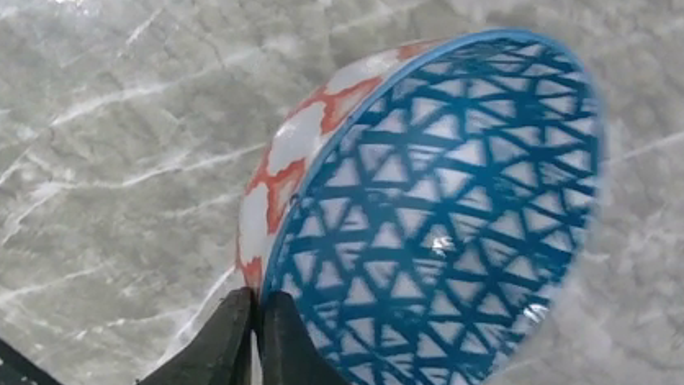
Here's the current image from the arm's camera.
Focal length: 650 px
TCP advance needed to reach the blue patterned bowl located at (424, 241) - 5 cm
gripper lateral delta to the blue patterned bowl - right by 5 cm
